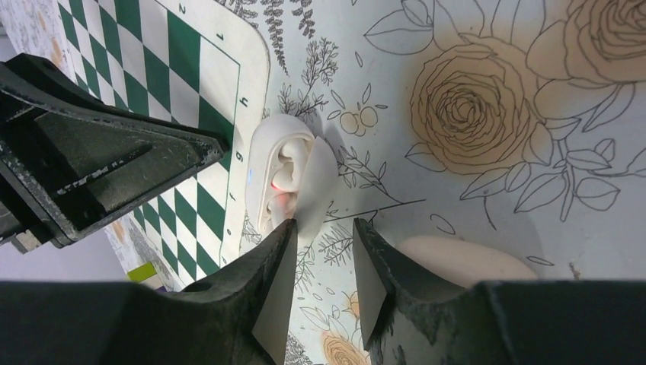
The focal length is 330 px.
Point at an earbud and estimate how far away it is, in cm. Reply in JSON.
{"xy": [292, 155], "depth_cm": 14.0}
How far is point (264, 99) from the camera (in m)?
0.167
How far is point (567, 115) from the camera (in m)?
0.086
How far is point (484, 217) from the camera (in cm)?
11.2
